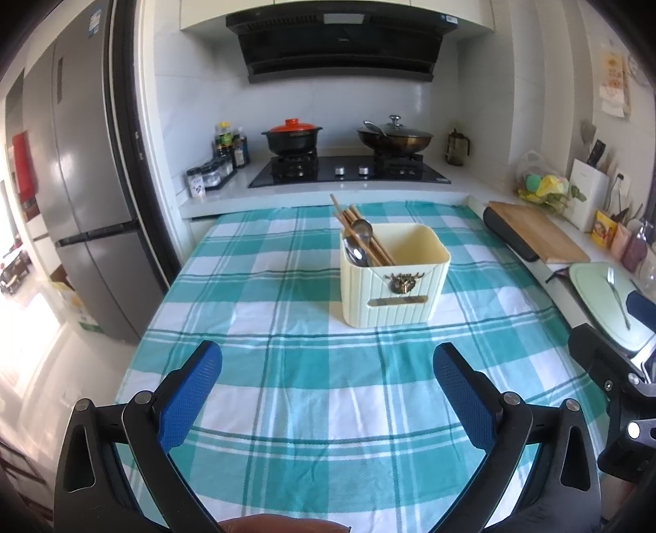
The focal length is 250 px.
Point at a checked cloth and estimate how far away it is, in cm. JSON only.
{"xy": [322, 417], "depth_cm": 29.0}
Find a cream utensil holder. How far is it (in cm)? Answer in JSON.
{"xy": [374, 298], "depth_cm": 36.7}
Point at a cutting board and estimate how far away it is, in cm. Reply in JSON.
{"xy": [529, 222], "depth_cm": 54.0}
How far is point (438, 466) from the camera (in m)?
0.215
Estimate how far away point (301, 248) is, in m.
0.608
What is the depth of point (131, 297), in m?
0.960
